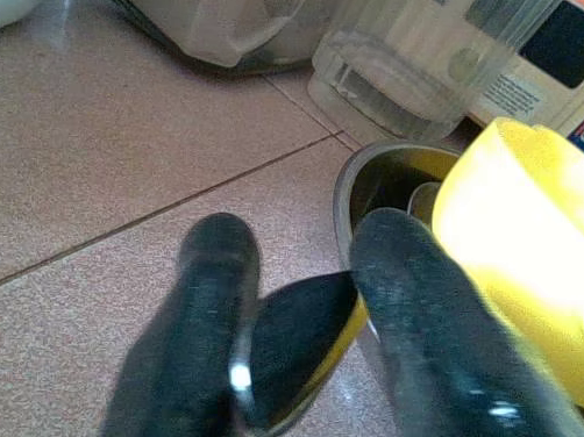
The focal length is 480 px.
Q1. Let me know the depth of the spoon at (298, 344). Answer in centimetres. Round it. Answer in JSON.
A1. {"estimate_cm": 7}

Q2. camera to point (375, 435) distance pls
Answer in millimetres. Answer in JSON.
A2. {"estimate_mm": 136}

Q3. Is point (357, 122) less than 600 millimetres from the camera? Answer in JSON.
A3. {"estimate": true}

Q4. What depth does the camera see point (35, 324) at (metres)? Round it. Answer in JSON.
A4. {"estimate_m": 0.12}

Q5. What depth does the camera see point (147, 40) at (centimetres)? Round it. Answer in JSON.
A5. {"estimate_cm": 23}

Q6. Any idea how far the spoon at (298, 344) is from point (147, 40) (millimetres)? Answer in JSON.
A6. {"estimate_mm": 206}

